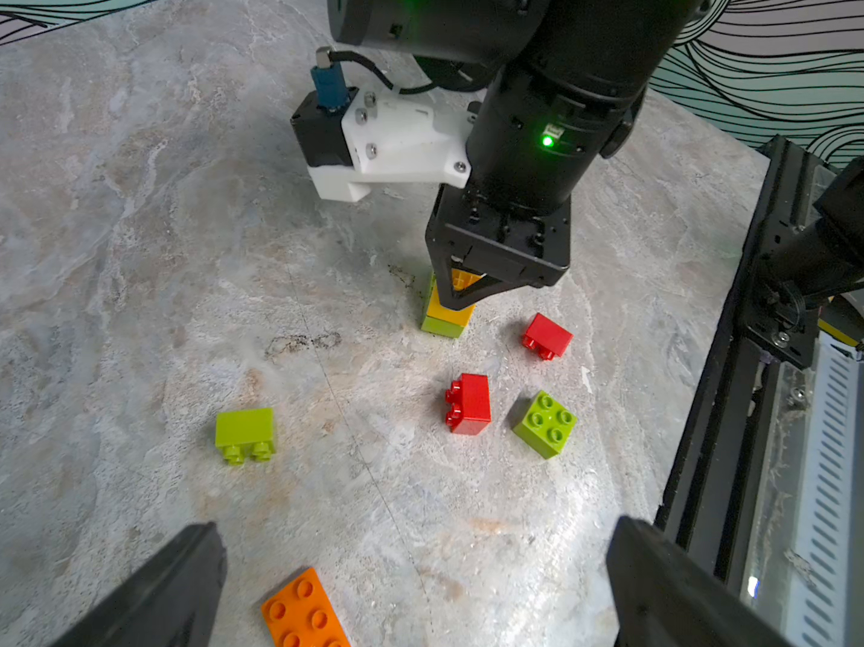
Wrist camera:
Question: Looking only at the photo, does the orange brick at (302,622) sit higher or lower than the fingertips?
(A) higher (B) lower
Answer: (B)

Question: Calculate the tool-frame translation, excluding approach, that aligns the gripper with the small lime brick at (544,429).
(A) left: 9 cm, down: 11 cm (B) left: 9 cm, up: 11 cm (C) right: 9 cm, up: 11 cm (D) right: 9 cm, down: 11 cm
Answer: (D)

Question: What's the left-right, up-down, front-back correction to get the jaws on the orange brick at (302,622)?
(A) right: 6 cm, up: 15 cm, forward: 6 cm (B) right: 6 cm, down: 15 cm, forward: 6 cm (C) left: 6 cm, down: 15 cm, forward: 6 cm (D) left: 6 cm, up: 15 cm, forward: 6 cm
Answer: (C)

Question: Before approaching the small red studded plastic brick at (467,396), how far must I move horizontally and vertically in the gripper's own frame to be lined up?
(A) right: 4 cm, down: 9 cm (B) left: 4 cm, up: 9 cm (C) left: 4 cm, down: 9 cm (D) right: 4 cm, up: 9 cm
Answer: (A)

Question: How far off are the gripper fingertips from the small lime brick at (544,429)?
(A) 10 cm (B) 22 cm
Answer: (B)

